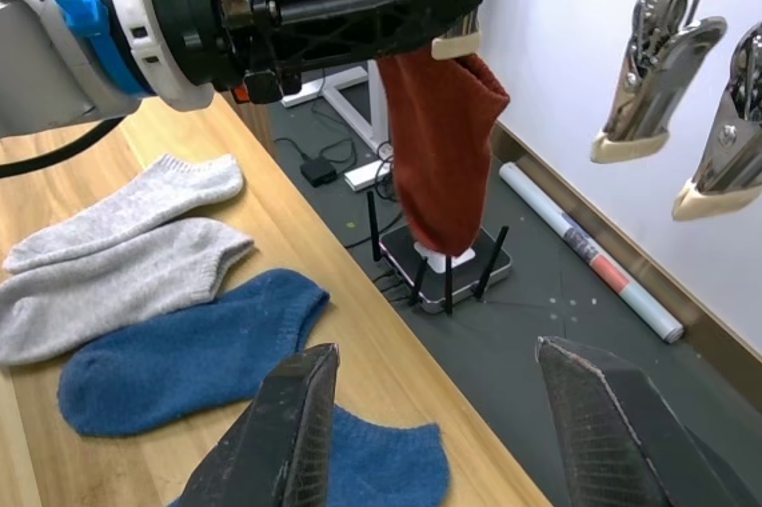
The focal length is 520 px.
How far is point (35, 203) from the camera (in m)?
0.452
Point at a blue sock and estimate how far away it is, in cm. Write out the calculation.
Location: (143, 376)
Edges: (61, 412), (324, 309)
Size in the image = √((324 - 61)² + (412 - 309)²) = 282 px
Real size ≈ 17.5 cm
Distance from the camera = focal length · real size / size in the image = 520 · 17.5 / 282 = 32.3 cm
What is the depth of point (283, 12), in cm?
18.7
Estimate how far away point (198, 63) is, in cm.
20.5
